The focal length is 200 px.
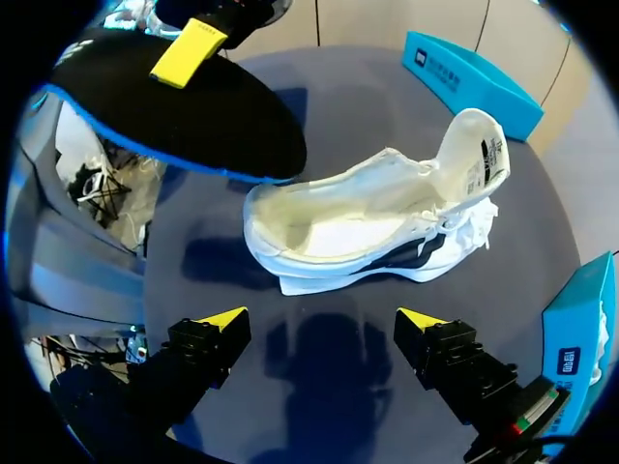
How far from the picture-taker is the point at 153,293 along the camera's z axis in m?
0.216

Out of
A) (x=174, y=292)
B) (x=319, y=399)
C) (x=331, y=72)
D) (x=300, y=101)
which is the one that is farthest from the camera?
(x=331, y=72)

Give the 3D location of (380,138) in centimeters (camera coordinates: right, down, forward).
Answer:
(9.5, -16.4, 29.9)

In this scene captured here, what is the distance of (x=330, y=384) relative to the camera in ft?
0.589

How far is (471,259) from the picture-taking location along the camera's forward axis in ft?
0.728

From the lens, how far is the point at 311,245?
19.2cm

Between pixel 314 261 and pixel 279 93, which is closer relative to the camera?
pixel 314 261

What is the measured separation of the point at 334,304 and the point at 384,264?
7.8 cm

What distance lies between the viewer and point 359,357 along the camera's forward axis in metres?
0.190

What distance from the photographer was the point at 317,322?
0.205m

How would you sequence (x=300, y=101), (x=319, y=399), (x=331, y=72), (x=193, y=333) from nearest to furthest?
(x=193, y=333) < (x=319, y=399) < (x=300, y=101) < (x=331, y=72)

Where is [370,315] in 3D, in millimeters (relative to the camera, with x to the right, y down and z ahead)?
(52, 85, 206)

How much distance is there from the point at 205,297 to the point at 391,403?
10.16 inches

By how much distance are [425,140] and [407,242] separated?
0.865ft

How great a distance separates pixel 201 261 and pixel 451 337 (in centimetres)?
27.2

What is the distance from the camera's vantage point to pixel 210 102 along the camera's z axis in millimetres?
67

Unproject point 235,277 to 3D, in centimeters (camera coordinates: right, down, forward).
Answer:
(-10.5, 4.8, 22.5)

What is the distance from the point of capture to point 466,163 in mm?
121

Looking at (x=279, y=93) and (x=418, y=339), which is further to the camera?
(x=279, y=93)

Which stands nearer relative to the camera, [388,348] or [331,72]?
[388,348]

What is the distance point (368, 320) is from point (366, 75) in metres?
0.550

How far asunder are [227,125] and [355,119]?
0.310 meters

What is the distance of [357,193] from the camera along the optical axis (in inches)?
6.81
